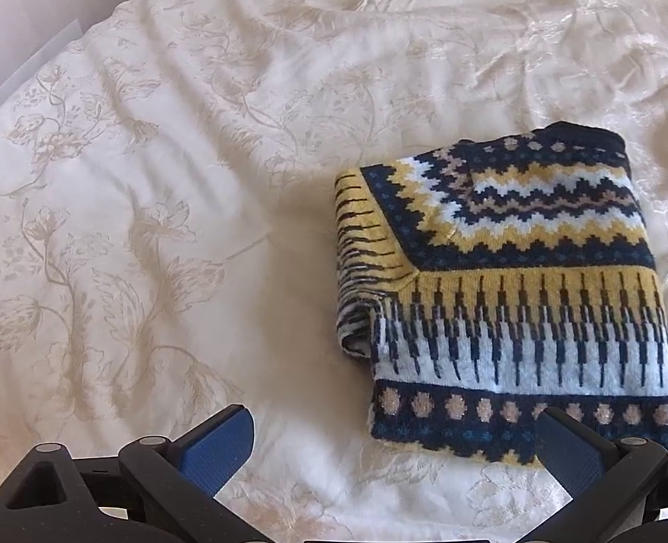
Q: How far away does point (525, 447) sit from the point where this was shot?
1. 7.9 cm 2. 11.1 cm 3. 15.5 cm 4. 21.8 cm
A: 4. 21.8 cm
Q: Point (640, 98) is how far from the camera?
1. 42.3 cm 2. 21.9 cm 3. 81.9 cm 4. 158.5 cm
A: 1. 42.3 cm
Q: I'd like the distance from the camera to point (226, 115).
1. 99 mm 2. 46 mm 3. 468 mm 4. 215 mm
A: 3. 468 mm
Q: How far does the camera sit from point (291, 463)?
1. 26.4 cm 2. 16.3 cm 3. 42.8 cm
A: 1. 26.4 cm
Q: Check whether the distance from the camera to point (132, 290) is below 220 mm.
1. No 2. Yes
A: 1. No
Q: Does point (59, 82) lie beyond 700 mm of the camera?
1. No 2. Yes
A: 1. No
